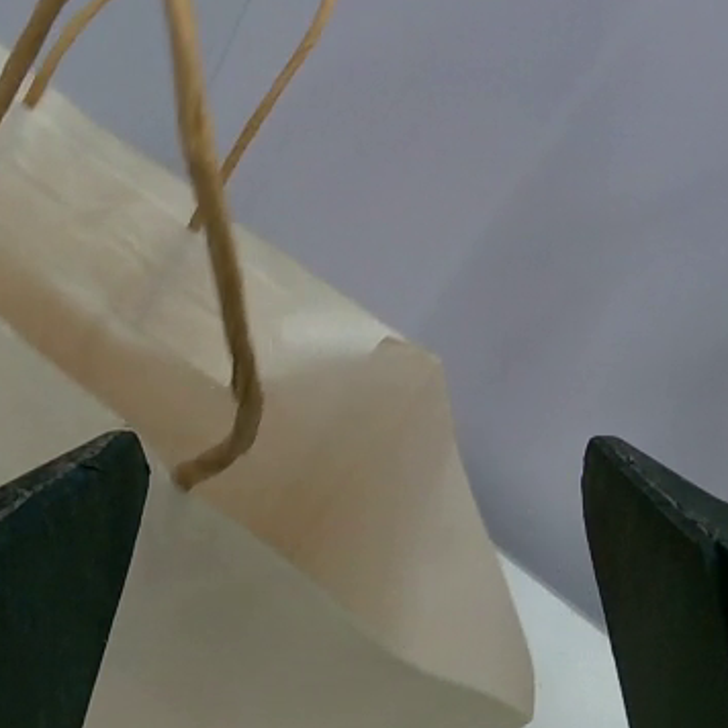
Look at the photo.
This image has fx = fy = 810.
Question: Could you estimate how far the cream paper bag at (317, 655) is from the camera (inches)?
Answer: 6.8 inches

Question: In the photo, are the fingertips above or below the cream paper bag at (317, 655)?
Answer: above

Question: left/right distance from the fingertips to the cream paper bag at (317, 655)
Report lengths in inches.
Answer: 0.4 inches left

